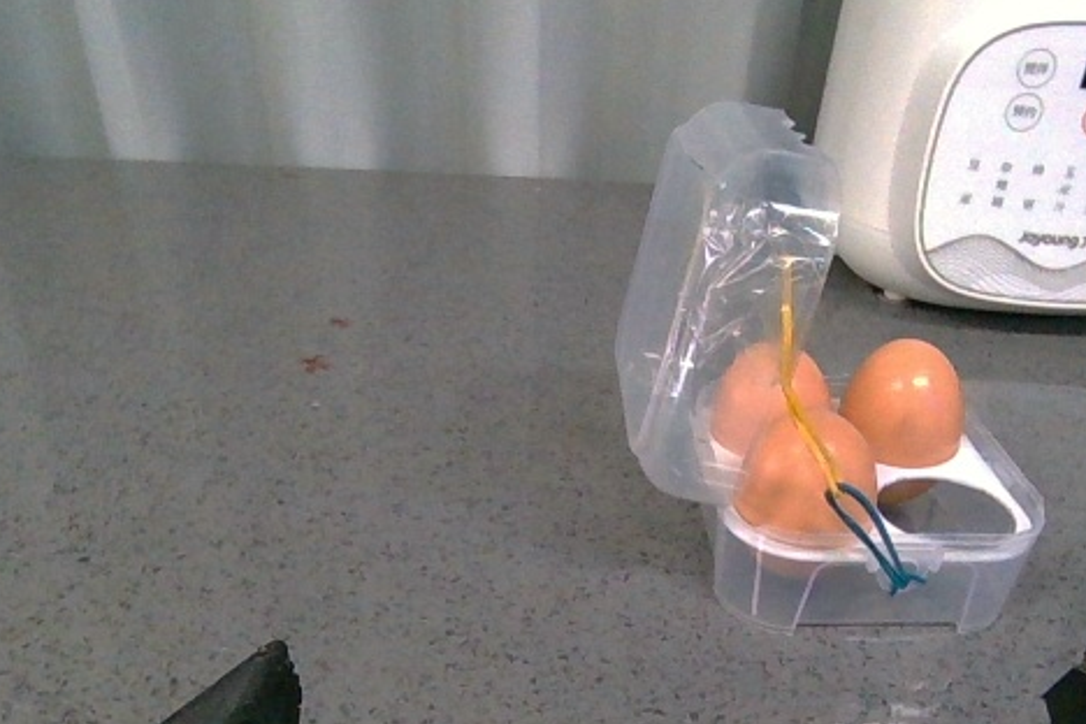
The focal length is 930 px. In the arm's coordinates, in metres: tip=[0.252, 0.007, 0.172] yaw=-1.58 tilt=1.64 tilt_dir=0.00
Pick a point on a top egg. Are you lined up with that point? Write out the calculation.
Top egg: at (906, 400)
Spot straight below the gripper: below the image
Offset right in the image ≈ 0.092 m
Offset up in the image ≈ 0.196 m
Image right, in the arm's axes = (cos(yaw), sin(yaw)) = (cos(-1.58), sin(-1.58)) = (-0.009, -1.000)
Image up, in the arm's axes = (-sin(yaw), cos(yaw)) = (1.000, -0.009)
Move = offset right * image right + offset up * image up = 0.092 * (-0.009, -1.000) + 0.196 * (1.000, -0.009) = (0.195, -0.094) m
Target = tip + move = (0.252, 0.007) + (0.195, -0.094) = (0.447, -0.087) m
Distance to move = sqrt(0.195^2 + (-0.094)^2) = 0.216 m
Lined up (within 0.02 m)? 0.216 >= 0.02, so no
